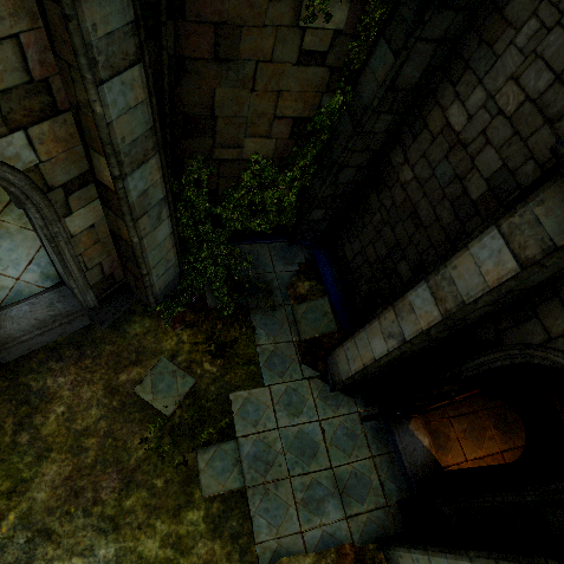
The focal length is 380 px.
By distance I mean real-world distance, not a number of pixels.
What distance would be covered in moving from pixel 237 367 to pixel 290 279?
232cm

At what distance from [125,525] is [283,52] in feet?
24.8

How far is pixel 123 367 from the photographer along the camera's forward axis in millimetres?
6826

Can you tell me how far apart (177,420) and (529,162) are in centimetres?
636

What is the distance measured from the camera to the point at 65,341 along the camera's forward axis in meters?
6.94

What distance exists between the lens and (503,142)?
15.9 ft

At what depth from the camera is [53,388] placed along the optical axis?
21.1 feet

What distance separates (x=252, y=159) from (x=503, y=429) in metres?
7.19

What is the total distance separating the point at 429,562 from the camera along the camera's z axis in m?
5.13

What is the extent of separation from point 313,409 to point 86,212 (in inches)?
202

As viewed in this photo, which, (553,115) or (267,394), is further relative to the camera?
(267,394)

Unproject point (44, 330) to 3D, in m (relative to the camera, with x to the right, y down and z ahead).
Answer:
(-4.22, 0.87, 6.45)

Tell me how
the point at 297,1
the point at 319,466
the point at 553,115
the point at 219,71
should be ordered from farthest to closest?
the point at 319,466, the point at 219,71, the point at 297,1, the point at 553,115

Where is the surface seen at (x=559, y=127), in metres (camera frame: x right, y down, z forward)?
(2.93, -1.63, 4.24)

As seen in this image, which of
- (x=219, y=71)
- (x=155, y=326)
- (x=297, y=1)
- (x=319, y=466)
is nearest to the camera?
(x=297, y=1)

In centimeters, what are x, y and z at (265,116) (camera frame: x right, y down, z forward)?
(-30, -279, 651)

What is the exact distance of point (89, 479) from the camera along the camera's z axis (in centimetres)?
581

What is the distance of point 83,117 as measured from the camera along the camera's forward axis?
4247 mm

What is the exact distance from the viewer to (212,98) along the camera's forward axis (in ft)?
19.7

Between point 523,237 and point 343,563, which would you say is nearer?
point 523,237

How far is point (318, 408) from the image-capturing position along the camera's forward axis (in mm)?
7109

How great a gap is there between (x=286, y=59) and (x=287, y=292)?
14.0ft
